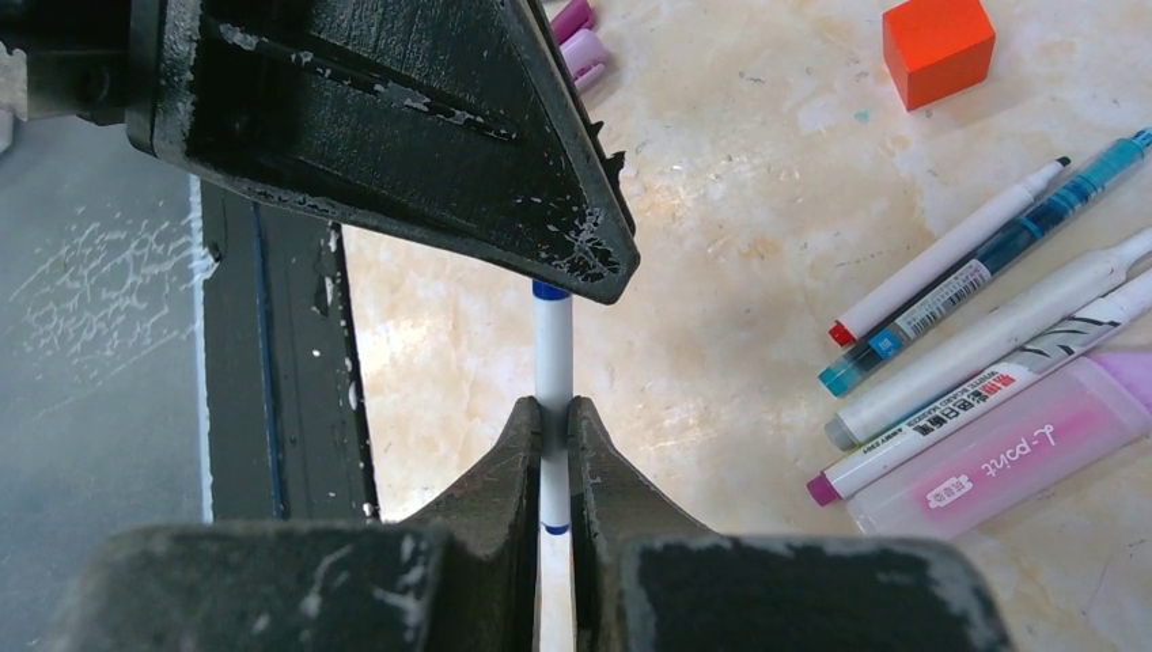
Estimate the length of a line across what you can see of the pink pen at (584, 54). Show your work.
Physical size ~ 2.2 cm
Opposite edges: (574, 34), (597, 80)
Size in pixels = sqrt((597 - 574)**2 + (80 - 34)**2) = 51 px
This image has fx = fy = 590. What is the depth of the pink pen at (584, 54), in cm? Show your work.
Distance from the camera = focal length * physical size / size in pixels = 590 * 2.2 / 51 = 25.5 cm
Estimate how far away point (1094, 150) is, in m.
0.18
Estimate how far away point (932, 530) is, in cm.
17.0
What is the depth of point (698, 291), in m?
0.23
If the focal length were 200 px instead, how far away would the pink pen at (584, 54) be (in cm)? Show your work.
Distance from the camera = focal length * physical size / size in pixels = 200 * 2.2 / 51 = 8.6 cm
